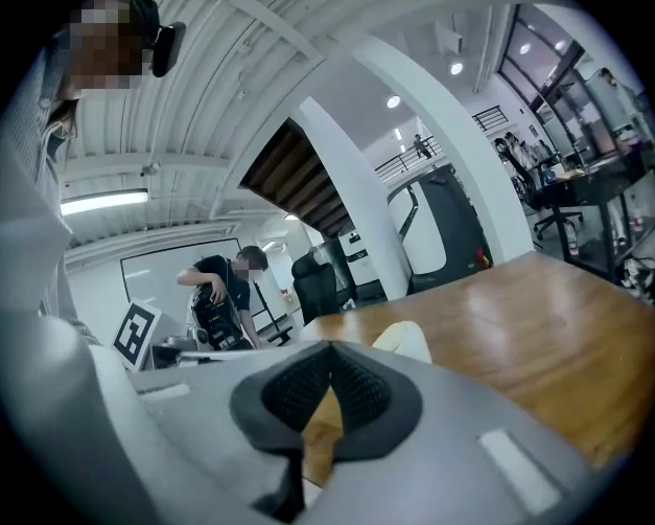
Camera-to-pixel (193, 257) range? No need to be exact. Around 1.2 meters.
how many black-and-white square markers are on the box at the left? there is one black-and-white square marker visible on it.
I'd like the distance from the camera to pixel (218, 213). No need to be exact. It's roughly 2.4 meters from the lens.
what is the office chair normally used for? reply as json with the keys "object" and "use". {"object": "office chair", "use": "sitting on, usually at a desk"}
I need to know which of the spot seen at (404, 338) and pixel (445, 214) is farther from the camera. Pixel (445, 214), by depth.
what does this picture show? it's a wide-angle view from a gripper with dark textured fingers beside a wooden surface, in a bright white workspace with people, chairs and equipment around.
Pixel (376, 154) — depth? No need to be exact. The depth is 5.6 meters.
